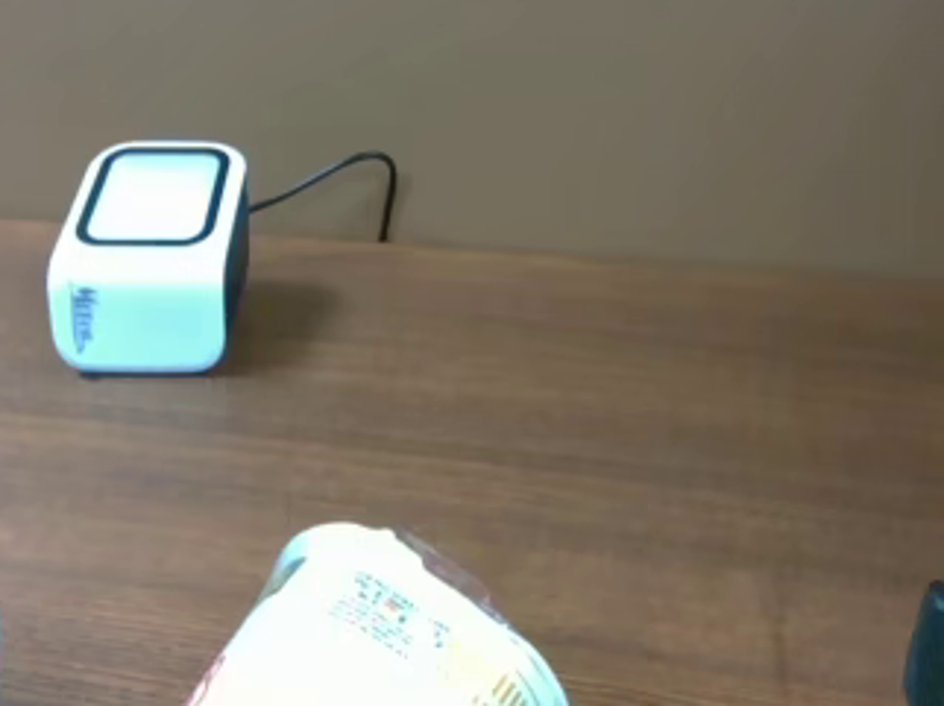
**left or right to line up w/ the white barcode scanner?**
left

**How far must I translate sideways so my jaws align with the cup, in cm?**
left 1.7 centimeters

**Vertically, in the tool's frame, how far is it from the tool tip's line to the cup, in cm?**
down 10.7 centimeters

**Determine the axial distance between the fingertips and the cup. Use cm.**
8.5 centimeters

